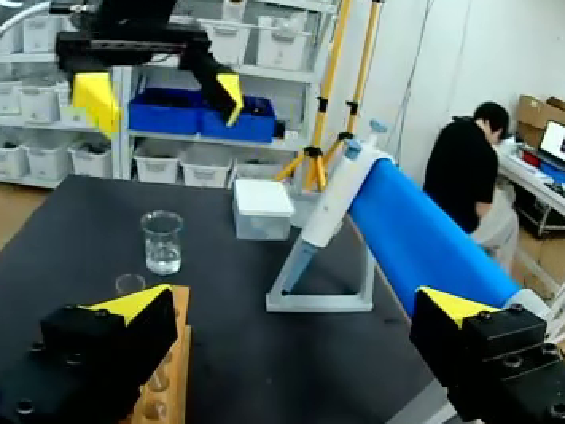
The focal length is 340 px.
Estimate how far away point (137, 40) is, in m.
0.233
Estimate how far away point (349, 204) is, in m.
0.343
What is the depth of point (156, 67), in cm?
216.9
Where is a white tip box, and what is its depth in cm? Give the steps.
Location: (263, 208)
Opposite edges: (233, 208), (293, 208)
Apparent size = 293 - 233 = 60 px
Real size: about 11.3 cm
Distance from the camera = focal length * real size / apparent size = 340 * 11.3 / 60 = 64.0 cm
